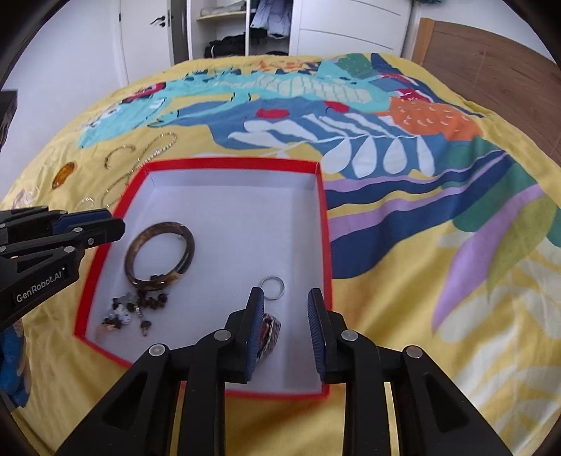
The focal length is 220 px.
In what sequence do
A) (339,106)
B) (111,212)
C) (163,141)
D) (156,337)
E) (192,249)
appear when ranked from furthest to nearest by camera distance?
1. (339,106)
2. (163,141)
3. (111,212)
4. (192,249)
5. (156,337)

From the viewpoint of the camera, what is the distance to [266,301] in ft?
0.554

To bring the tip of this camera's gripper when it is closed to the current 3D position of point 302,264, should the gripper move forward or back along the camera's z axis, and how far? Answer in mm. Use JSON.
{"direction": "forward", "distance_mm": 56}

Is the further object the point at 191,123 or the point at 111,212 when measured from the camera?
the point at 191,123

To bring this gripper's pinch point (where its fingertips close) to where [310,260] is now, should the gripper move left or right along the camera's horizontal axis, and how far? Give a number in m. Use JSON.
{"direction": "right", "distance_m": 0.021}

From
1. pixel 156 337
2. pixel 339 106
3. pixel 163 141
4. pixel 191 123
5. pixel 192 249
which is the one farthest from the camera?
pixel 339 106

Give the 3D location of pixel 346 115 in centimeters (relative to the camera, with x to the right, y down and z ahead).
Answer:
(12.0, -24.5, 36.5)

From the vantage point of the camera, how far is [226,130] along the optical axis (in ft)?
1.003

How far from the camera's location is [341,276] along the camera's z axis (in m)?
0.182

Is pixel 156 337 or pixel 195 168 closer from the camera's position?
pixel 156 337

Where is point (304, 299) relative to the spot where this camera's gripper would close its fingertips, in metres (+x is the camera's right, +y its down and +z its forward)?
(0.014, 0.011, 0.038)

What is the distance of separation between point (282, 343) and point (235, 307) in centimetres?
4.8

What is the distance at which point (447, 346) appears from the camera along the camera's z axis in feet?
0.432

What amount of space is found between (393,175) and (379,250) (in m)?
0.130

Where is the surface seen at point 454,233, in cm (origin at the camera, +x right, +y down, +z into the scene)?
(20.3, -0.7, 20.3)

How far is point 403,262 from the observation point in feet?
0.558

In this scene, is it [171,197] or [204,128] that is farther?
[204,128]

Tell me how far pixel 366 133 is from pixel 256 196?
235mm

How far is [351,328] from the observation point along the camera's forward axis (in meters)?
0.151

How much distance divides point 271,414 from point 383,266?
0.491ft

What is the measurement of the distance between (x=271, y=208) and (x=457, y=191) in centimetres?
25.9

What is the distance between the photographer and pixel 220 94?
1.371 ft

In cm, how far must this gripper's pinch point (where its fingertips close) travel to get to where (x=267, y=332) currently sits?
3.8

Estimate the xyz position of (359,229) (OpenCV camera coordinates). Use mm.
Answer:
(74, -10, 208)

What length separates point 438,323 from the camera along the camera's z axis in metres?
0.144

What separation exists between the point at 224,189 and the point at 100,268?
0.159 meters

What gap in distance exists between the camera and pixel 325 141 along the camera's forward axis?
29.2 cm
